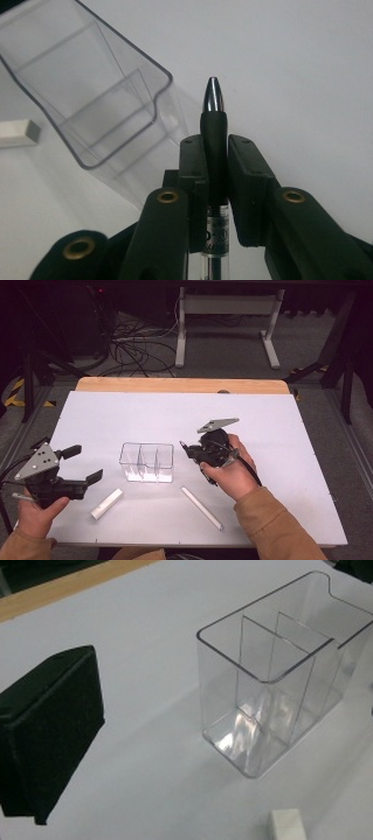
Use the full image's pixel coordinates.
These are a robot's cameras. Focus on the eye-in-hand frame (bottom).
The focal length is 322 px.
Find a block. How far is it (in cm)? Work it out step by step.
Pixel: (288, 832)
Edges: (273, 834), (304, 828)
Size in pixels = sqrt((304 - 273)**2 + (834 - 828)**2) = 32 px
Physical size ~ 1.9 cm
Distance = focal length * physical size / size in pixels = 322 * 1.9 / 32 = 19.1 cm
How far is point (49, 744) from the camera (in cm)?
7.3
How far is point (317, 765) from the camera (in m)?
0.24
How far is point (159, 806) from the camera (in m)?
0.22
